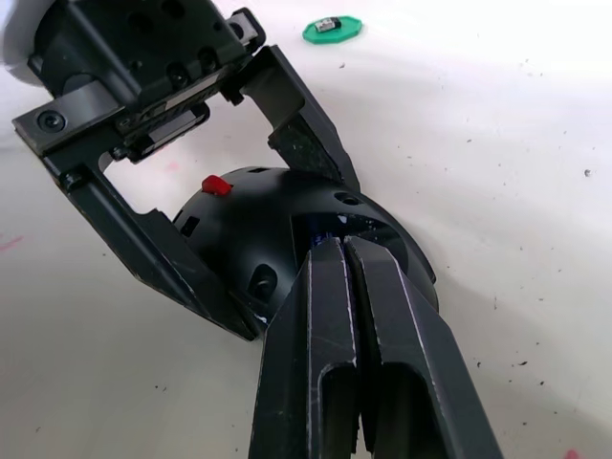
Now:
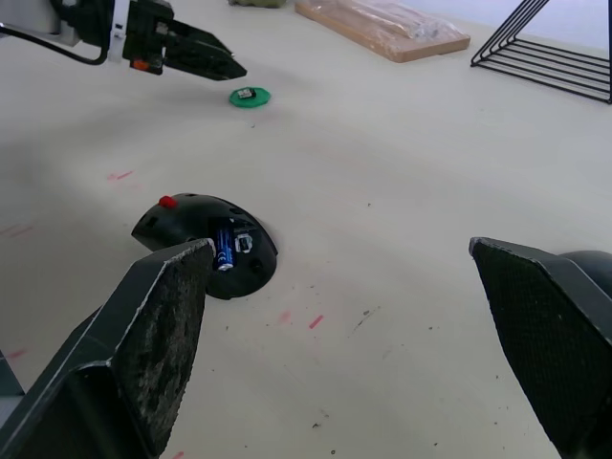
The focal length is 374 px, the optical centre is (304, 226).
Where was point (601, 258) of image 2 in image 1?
out of view
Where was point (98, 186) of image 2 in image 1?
[120, 170]
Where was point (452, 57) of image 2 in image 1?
out of view
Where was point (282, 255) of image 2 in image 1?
[444, 283]
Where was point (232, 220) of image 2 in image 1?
[344, 218]
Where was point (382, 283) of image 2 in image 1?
out of view
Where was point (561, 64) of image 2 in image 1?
out of view
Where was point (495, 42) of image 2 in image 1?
out of view
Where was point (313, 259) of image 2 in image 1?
[510, 290]
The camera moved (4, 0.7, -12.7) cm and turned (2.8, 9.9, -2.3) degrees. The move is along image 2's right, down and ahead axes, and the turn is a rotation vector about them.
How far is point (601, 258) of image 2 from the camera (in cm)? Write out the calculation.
In image 1: out of view, so can't triangulate
Depth by eye ≈ 22.7 cm
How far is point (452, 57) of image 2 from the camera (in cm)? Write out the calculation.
In image 1: out of view, so can't triangulate
Depth by eye ≈ 52.6 cm
